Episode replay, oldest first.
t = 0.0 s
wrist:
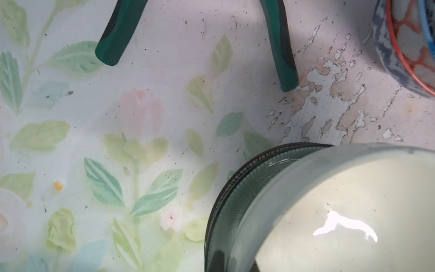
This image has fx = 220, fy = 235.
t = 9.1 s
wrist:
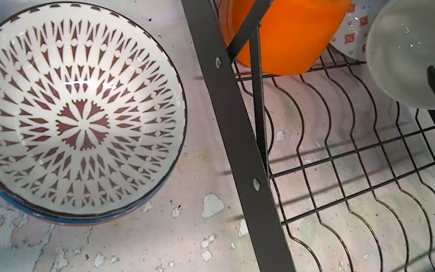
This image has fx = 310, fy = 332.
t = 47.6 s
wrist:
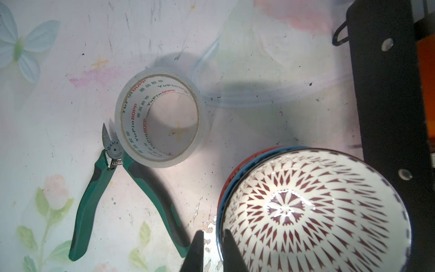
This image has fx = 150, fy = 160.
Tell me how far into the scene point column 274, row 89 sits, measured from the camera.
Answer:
0.18m or so.
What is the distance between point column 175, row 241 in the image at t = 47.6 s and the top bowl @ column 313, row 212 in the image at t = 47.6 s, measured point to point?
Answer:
Straight line: 0.15m.
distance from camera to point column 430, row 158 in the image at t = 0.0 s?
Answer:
It's about 0.07m away.
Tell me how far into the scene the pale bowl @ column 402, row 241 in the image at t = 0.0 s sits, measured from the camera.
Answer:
The camera is 0.11m from the pale bowl @ column 402, row 241 in the image at t = 0.0 s.
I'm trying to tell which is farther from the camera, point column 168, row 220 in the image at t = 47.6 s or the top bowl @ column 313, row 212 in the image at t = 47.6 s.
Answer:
Farther: point column 168, row 220 in the image at t = 47.6 s
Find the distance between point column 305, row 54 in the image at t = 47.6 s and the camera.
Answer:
0.18m.
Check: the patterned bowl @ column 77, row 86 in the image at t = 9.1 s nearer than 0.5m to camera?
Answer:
Yes
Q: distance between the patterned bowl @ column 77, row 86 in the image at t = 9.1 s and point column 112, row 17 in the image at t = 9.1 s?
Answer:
Around 0.05m, point to point.
